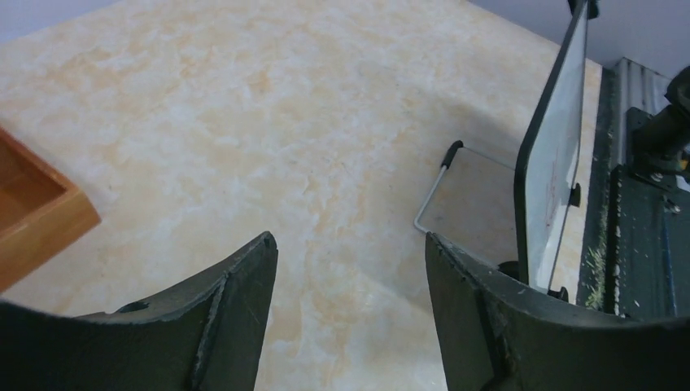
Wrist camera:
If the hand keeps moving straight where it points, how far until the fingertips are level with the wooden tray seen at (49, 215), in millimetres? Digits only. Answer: 73
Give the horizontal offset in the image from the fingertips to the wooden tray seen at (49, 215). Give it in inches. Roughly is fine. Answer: left by 9
